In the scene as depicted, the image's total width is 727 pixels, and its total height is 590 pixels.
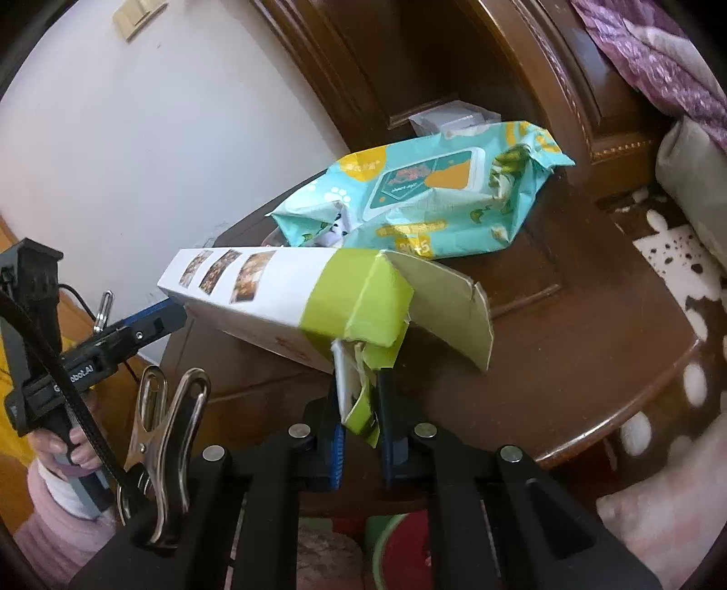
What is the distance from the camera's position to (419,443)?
0.072 metres

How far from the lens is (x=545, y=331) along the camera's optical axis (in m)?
0.111

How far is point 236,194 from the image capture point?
0.407 m

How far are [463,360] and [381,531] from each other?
1.063 ft

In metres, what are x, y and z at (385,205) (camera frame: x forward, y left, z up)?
(0.196, -0.016, 0.073)

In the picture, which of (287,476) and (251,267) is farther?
(251,267)

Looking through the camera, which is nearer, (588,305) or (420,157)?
(588,305)

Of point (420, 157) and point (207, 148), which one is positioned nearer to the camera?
point (420, 157)

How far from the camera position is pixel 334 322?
10.0cm

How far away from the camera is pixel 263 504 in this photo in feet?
0.156

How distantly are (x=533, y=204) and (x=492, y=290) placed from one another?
0.080 metres

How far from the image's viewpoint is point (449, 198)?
0.437 feet

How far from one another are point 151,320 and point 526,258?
9.63 inches

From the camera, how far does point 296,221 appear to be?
216mm

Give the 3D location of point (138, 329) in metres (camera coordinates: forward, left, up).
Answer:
(0.146, 0.153, -0.017)

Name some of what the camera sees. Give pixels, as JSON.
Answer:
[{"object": "crumpled teal wipes pack", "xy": [423, 191]}]

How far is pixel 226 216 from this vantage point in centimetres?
43.7

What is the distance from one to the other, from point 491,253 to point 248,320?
0.139 meters
